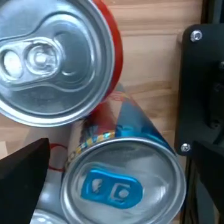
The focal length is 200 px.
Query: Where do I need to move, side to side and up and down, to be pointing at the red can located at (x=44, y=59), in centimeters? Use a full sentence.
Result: The planar move that aligns the end effector with the red can located at (x=44, y=59) is 3.4 cm left and 4.8 cm up.
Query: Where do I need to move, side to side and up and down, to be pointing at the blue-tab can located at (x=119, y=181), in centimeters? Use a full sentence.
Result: The planar move that aligns the end effector with the blue-tab can located at (x=119, y=181) is 0.6 cm left and 0.0 cm down.
